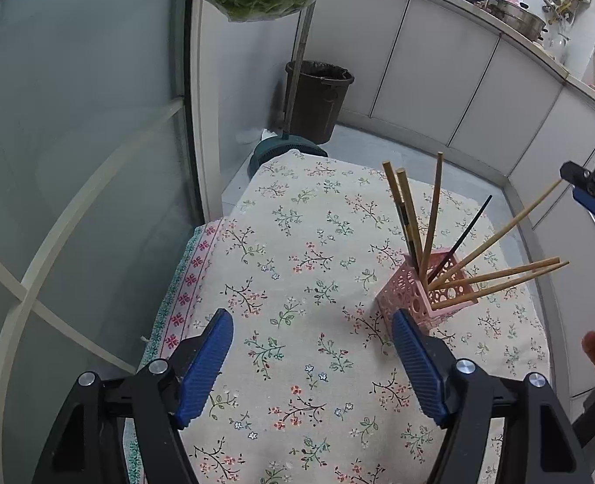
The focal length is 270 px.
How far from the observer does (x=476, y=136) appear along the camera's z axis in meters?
0.991

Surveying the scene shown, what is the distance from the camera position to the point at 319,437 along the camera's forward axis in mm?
231

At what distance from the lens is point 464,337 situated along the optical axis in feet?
1.061

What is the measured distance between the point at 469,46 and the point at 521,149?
582 mm

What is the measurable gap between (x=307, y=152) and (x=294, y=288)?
0.629 m

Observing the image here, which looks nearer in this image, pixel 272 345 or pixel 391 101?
pixel 272 345

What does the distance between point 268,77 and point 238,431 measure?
968 millimetres

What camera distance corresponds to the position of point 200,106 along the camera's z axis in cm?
29.4

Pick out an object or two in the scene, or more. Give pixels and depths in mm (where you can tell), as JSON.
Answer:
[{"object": "floral tablecloth", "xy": [306, 265], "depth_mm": 368}, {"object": "dark bin", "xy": [318, 99], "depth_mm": 855}, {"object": "pink perforated holder", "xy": [427, 293]}]

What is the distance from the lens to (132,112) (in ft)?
0.642

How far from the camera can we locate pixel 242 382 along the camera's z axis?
262 millimetres

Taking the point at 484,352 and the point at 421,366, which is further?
the point at 484,352

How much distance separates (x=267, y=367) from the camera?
277mm

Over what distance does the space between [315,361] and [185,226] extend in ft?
0.937

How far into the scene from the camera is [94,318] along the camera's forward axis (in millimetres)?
197

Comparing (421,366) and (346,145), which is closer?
(421,366)

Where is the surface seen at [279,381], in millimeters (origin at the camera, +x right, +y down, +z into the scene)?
(-22, 153, 269)

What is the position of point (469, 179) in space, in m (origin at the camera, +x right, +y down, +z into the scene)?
(0.846, -0.313, 1.107)
